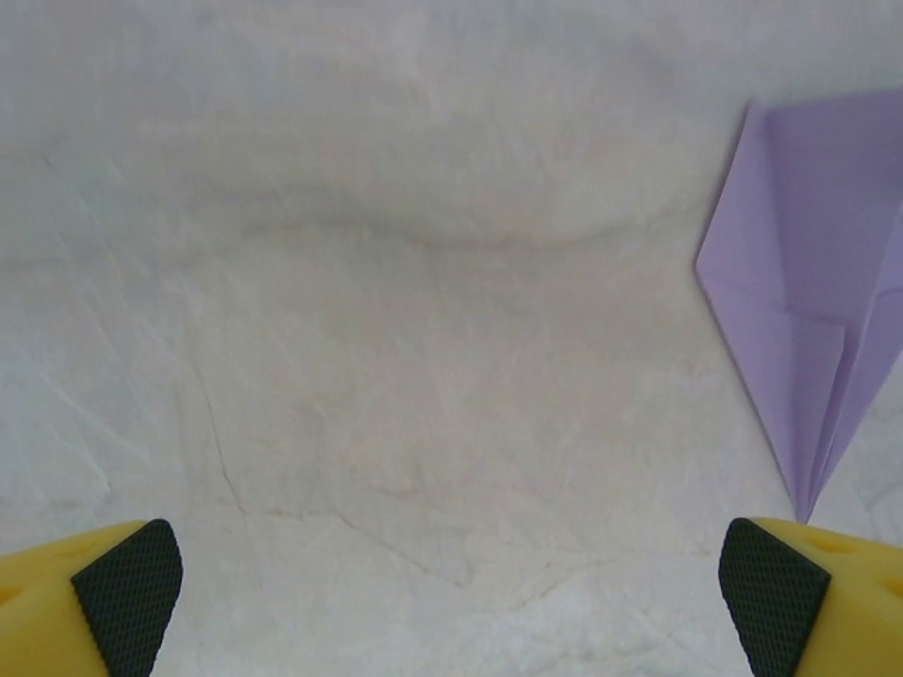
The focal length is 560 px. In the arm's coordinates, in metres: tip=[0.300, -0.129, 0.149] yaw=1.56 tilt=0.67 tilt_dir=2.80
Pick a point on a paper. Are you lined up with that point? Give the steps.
Paper: at (800, 254)
Going straight down, the gripper lands at: (361, 485)
Offset right in the image: about 0.218 m
Offset up in the image: about 0.108 m
Image right, in the arm's axes = (cos(yaw), sin(yaw)) = (cos(1.56), sin(1.56)) = (0.011, 1.000)
Image up, in the arm's axes = (-sin(yaw), cos(yaw)) = (-1.000, 0.011)
Move = offset right * image right + offset up * image up = 0.218 * (0.011, 1.000) + 0.108 * (-1.000, 0.011) = (-0.106, 0.219) m
Target = tip + move = (0.300, -0.129) + (-0.106, 0.219) = (0.194, 0.090) m
Length of the move = sqrt((-0.106)^2 + 0.219^2) = 0.243 m
Lined up (within 0.02 m)? 0.243 >= 0.02, so no
